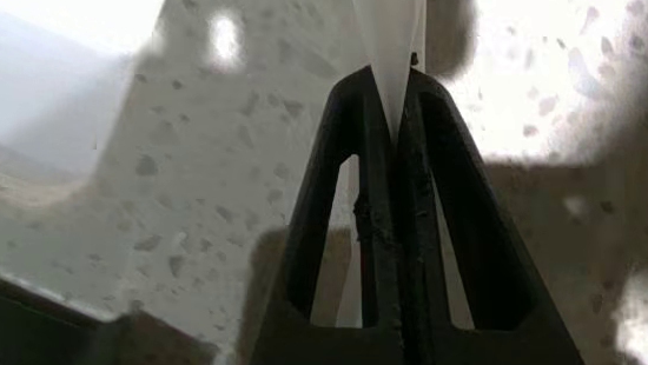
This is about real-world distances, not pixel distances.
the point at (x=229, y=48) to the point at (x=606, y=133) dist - 76 millimetres.
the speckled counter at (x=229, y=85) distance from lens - 148 millimetres.
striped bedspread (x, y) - No striped bedspread in view.
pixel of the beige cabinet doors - Not in this picture.
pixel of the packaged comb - No packaged comb in this image.
